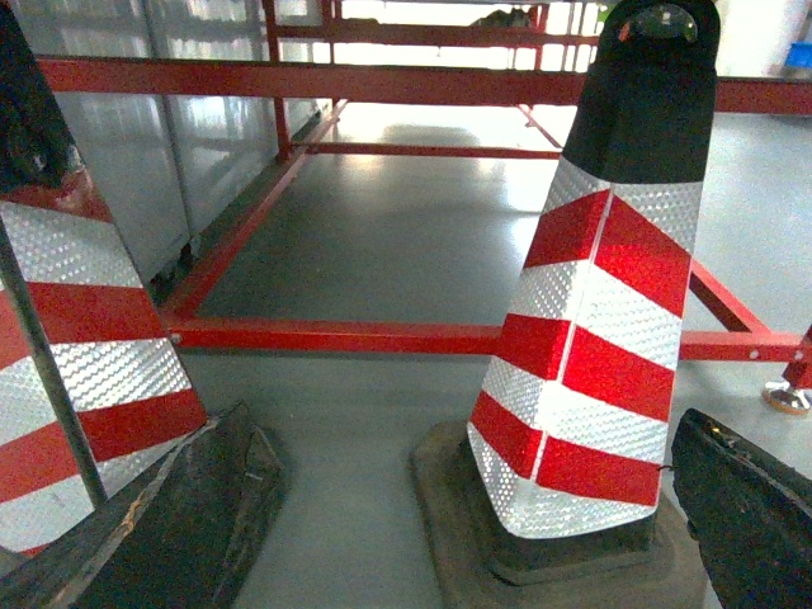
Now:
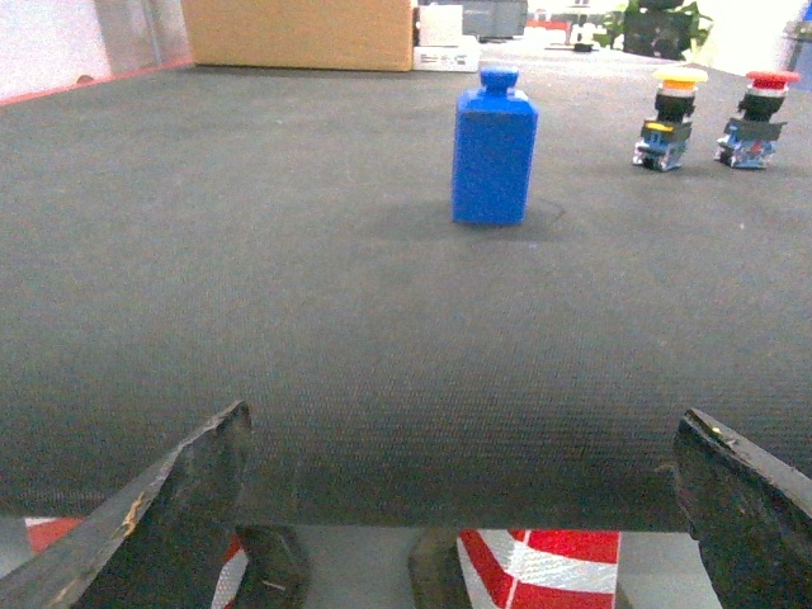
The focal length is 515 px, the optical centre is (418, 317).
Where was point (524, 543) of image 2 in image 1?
[558, 382]
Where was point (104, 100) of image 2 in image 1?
out of view
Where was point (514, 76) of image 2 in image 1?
out of view
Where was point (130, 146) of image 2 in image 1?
out of view
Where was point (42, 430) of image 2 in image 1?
out of view
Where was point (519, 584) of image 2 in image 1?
[550, 438]
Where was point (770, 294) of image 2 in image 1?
out of view
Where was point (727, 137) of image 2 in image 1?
out of view
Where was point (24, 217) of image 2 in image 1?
out of view
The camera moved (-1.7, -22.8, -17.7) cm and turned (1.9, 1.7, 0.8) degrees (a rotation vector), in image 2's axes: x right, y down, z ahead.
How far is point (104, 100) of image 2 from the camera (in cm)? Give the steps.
Same point in image 1: out of view, so can't triangulate
Depth by eye ≈ 69.1 cm
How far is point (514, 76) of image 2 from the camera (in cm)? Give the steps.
Same point in image 1: out of view, so can't triangulate
Depth by eye ≈ 30.6 cm
